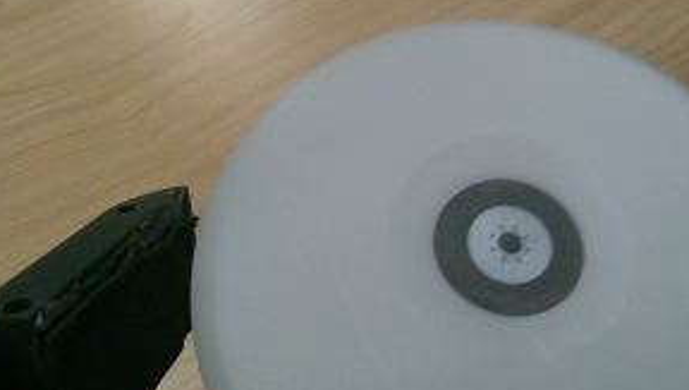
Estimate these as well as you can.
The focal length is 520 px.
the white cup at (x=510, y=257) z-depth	6.5 cm
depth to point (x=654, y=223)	6.5 cm
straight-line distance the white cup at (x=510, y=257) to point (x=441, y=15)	21.3 cm
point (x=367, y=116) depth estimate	7.8 cm
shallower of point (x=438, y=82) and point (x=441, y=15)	Point (x=438, y=82)
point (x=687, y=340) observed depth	5.8 cm
